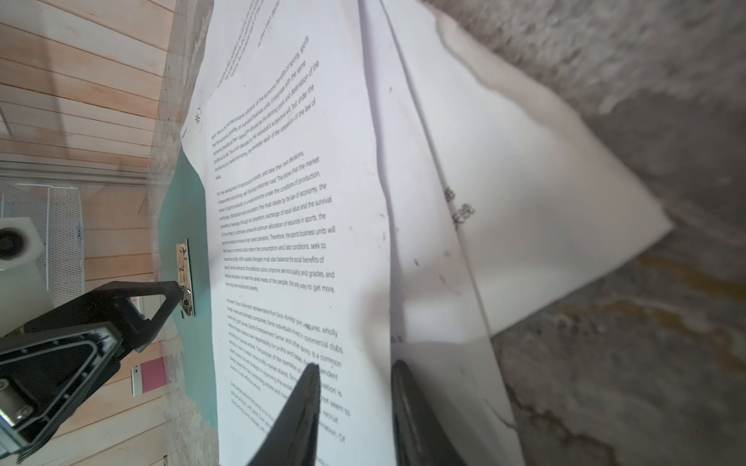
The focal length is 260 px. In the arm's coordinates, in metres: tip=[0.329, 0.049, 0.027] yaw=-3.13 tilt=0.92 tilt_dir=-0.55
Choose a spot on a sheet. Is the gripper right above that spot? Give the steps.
Sheet: at (299, 217)
Going straight down, the gripper lands at: (375, 364)
Offset right in the image ≈ -0.049 m
Offset up in the image ≈ 0.056 m
Image right, in the arm's axes = (cos(yaw), sin(yaw)) = (cos(-3.13), sin(-3.13)) = (-1.000, -0.012)
Image up, in the arm's axes = (-sin(yaw), cos(yaw)) = (0.012, -1.000)
Move = offset right · image right + offset up · image up = -0.049 · (-1.000, -0.012) + 0.056 · (0.012, -1.000) = (0.050, -0.055) m
Target = tip + move = (0.329, 0.049) + (0.050, -0.055) = (0.379, -0.006) m
Distance to move = √(0.050² + (-0.055)²) = 0.074 m
Lined up (within 0.02 m)? 0.074 ≥ 0.02, so no
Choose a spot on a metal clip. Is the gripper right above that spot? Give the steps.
Metal clip: at (182, 248)
Going straight down, the gripper lands at: (375, 364)
Offset right in the image ≈ -0.361 m
Offset up in the image ≈ 0.018 m
Image right, in the arm's axes = (cos(yaw), sin(yaw)) = (cos(-3.13), sin(-3.13)) = (-1.000, -0.012)
Image up, in the arm's axes = (-sin(yaw), cos(yaw)) = (0.012, -1.000)
Move = offset right · image right + offset up · image up = -0.361 · (-1.000, -0.012) + 0.018 · (0.012, -1.000) = (0.361, -0.014) m
Target = tip + move = (0.329, 0.049) + (0.361, -0.014) = (0.690, 0.035) m
Distance to move = √(0.361² + (-0.014)²) = 0.361 m
Lined up (within 0.02 m)? 0.361 ≥ 0.02, so no
